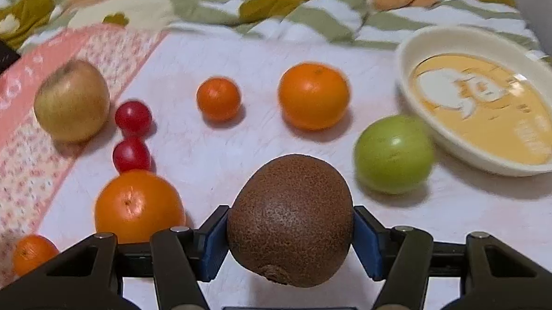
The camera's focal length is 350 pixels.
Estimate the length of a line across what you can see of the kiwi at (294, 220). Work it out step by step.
Physical span ≈ 5.0 cm
Opposite edges: (266, 278), (324, 161)
Apparent span = √((324 − 266)² + (278 − 161)²) = 131 px
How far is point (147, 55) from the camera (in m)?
0.357
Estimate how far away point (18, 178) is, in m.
0.241
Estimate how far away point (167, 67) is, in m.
0.342
